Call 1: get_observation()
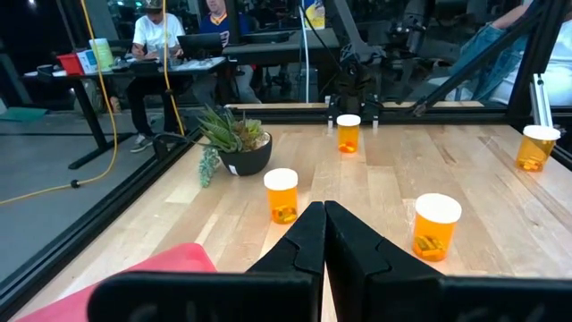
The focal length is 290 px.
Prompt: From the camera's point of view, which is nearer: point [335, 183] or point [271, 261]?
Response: That's point [271, 261].

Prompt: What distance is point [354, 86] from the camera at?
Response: Looks like 65.1 cm.

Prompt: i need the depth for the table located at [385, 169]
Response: Its depth is about 50.8 cm.

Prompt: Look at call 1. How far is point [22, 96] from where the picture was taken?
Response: It's about 361.6 cm away.

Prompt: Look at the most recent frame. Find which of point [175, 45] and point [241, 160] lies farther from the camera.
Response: Farther: point [175, 45]

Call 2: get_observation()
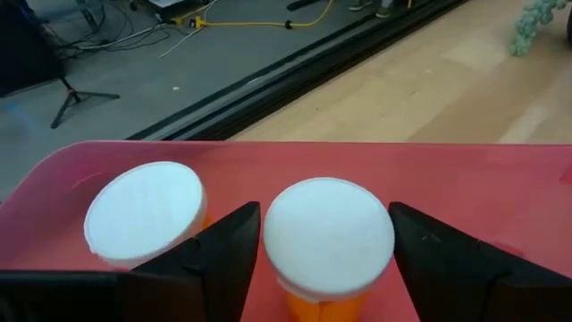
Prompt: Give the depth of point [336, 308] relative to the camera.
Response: It's 10.0 cm away.

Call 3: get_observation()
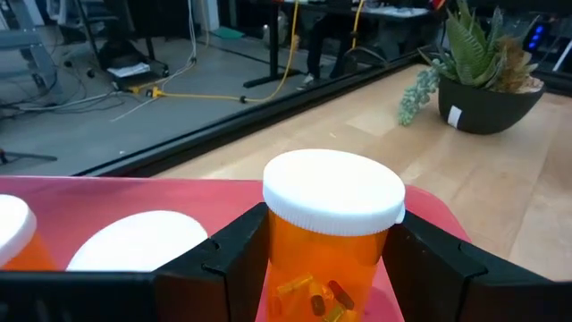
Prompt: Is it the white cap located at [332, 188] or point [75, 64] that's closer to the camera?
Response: The closer one is the white cap located at [332, 188].

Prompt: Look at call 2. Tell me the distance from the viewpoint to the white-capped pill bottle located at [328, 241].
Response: Roughly 9.5 cm from the viewpoint.

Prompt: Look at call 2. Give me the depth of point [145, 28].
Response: I'd say 233.5 cm.

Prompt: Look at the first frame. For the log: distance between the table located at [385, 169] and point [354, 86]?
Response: It's about 23.6 cm.

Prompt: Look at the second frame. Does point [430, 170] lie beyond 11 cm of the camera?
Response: Yes.

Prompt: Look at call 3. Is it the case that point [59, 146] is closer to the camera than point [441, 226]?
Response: No.

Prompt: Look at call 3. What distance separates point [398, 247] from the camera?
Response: Depth: 8.5 cm.

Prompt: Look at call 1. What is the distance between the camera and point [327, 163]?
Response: Depth: 54.5 cm.

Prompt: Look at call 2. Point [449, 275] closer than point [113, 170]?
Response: Yes.

